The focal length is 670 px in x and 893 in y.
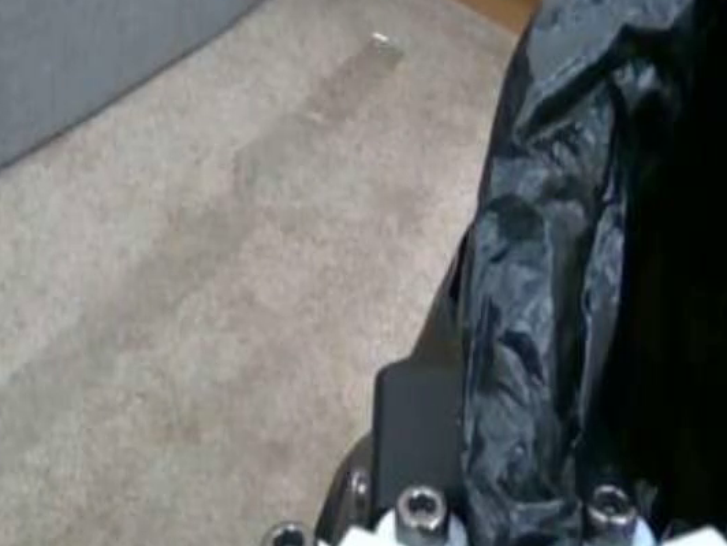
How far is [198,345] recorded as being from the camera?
1.730 feet

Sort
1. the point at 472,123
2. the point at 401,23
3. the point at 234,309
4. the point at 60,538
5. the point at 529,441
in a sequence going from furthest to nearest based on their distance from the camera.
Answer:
the point at 401,23
the point at 472,123
the point at 234,309
the point at 60,538
the point at 529,441

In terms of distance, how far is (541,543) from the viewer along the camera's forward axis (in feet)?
0.292

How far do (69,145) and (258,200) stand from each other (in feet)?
0.564

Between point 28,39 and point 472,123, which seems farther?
point 472,123

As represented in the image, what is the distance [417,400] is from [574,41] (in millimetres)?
54

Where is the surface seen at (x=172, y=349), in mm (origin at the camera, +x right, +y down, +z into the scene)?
(-144, 45, 520)

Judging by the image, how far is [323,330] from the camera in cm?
56.8

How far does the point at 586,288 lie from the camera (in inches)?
4.24

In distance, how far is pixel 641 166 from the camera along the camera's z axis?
12.0cm

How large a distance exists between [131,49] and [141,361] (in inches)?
10.93

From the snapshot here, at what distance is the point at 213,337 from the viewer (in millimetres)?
537

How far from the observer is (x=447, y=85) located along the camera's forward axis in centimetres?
87.7

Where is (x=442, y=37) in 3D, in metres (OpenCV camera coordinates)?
(0.113, -0.245, 0.956)

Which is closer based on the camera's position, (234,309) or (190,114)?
(234,309)

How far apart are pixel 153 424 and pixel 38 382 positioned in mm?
81

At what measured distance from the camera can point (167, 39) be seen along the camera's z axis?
0.721 metres

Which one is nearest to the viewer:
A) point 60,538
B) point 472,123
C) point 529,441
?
point 529,441

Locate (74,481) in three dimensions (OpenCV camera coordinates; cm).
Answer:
(-18.6, 10.1, 43.7)

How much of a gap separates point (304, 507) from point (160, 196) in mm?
274

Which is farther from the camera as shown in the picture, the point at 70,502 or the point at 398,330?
the point at 398,330

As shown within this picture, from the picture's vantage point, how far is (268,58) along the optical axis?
0.811 metres

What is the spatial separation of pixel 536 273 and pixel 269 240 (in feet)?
1.730
